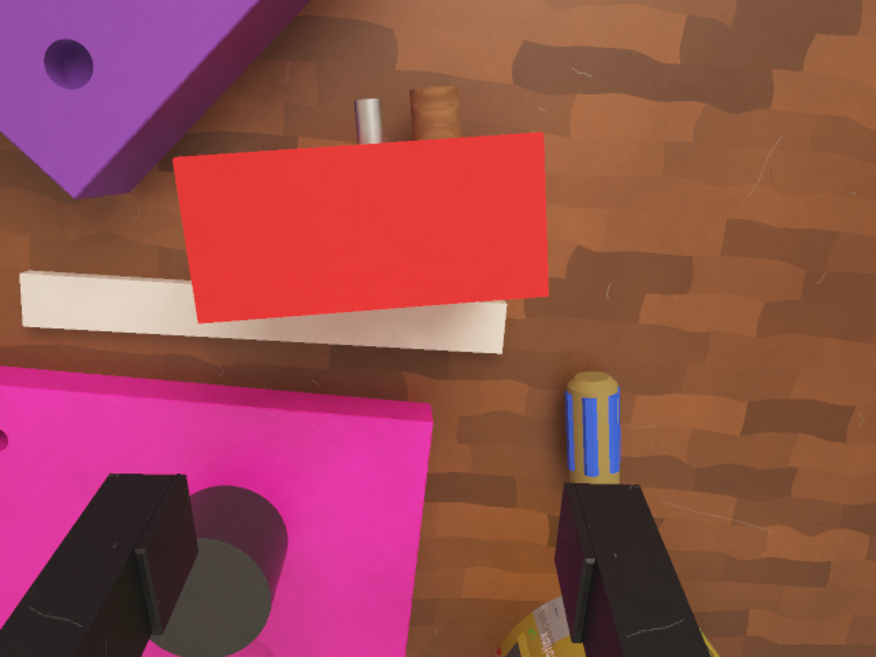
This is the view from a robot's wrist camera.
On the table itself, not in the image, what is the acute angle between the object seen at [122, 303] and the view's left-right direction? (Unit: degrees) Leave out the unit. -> 4
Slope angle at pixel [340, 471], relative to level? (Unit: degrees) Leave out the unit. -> 0
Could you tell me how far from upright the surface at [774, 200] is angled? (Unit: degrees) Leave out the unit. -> 90
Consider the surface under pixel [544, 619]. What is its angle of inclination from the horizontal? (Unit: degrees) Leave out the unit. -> 87
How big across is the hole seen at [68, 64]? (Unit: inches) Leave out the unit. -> 0.5
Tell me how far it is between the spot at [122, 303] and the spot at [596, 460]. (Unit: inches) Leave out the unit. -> 6.9
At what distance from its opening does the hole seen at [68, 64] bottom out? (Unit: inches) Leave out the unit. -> 0.4
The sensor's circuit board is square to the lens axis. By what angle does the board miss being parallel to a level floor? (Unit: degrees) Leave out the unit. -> 14
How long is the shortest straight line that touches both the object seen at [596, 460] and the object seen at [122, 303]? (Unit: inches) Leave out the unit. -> 1.1
